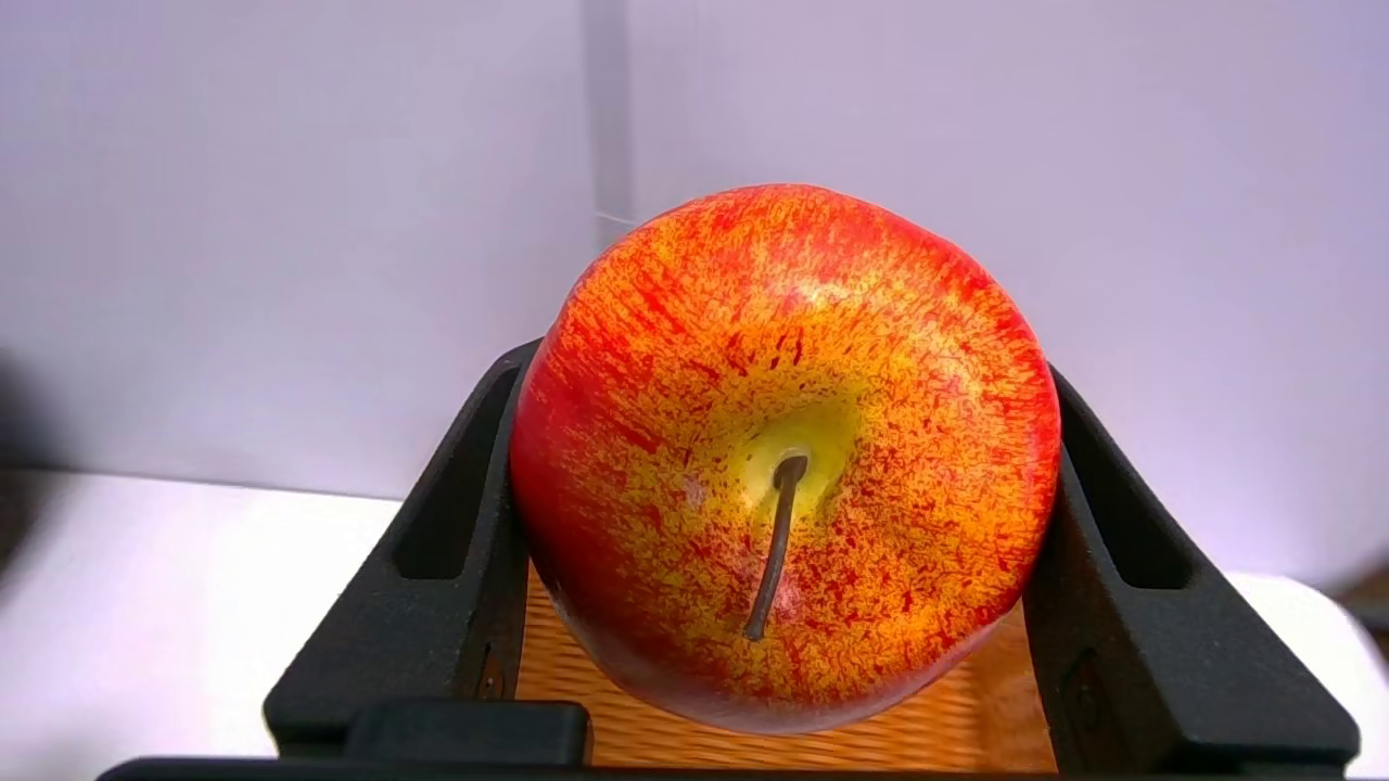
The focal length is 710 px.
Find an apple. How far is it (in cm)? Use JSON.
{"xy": [788, 432], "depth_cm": 8.4}
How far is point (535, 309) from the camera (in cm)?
30.4
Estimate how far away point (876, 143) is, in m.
0.239
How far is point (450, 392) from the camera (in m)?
0.345
